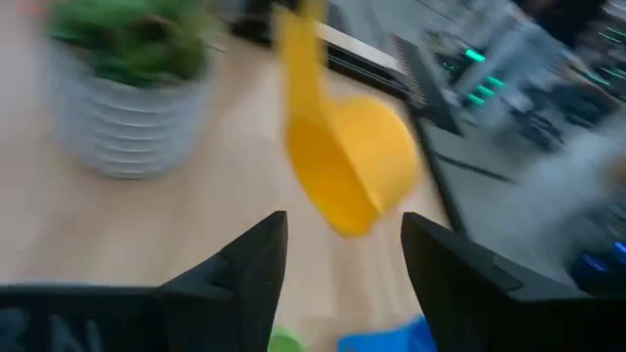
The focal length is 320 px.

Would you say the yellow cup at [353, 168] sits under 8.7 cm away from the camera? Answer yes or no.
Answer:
no
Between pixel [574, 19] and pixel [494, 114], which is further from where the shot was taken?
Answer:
pixel [494, 114]
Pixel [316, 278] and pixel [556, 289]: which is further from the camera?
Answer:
pixel [316, 278]
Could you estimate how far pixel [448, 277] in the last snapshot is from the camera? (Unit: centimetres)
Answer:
approx. 7.6 cm
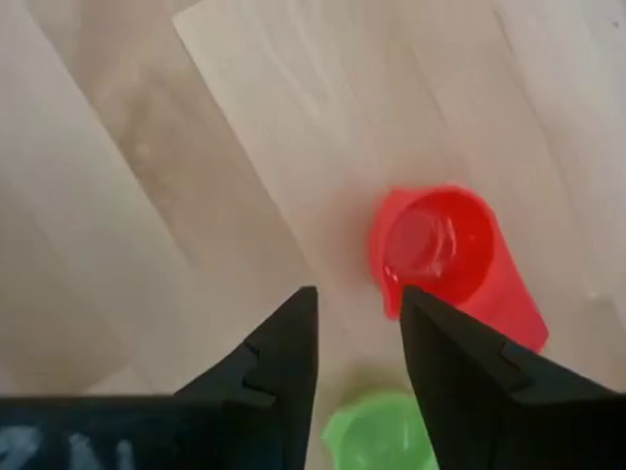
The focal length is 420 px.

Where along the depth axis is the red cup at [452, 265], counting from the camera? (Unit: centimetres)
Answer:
approx. 20.3 cm
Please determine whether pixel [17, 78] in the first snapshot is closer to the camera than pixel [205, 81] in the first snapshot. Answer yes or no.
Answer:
no
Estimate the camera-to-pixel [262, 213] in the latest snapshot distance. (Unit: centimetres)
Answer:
approx. 19.6 cm
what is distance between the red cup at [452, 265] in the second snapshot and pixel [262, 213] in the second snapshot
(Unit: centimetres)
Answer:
approx. 9.5 cm
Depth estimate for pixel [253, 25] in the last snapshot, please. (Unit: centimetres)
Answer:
approx. 18.4 cm
